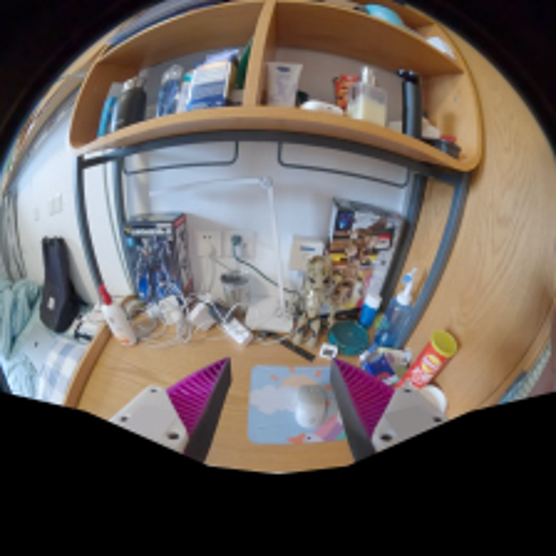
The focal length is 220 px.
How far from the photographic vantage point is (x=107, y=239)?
61.5 centimetres

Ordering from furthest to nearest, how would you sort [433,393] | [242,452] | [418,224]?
[418,224]
[433,393]
[242,452]

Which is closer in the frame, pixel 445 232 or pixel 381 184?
pixel 445 232

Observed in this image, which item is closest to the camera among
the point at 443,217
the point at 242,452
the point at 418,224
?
the point at 242,452

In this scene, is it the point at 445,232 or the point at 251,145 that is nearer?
the point at 445,232

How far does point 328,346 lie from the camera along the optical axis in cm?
53.7

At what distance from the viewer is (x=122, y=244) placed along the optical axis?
22.05 inches

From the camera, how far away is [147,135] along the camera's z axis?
0.266 m

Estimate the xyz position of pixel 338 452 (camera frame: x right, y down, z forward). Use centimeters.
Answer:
(12.5, 36.3, 32.1)

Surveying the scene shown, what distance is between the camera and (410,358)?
1.655ft

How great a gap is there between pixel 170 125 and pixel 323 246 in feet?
1.529

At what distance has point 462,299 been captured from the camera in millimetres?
337

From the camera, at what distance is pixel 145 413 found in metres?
0.071

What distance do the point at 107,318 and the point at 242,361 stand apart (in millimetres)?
391

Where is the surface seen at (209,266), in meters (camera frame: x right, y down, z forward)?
(-0.217, -0.033, 0.664)

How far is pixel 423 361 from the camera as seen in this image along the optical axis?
34.8cm

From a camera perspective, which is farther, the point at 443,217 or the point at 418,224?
the point at 418,224

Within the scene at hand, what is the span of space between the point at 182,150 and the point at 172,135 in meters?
0.160

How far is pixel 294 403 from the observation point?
43.2cm

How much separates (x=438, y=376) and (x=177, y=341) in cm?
70.0

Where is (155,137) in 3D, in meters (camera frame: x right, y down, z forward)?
(-0.252, -0.285, 0.317)

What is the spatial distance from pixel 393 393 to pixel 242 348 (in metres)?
0.516

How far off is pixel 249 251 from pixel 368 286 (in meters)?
0.370
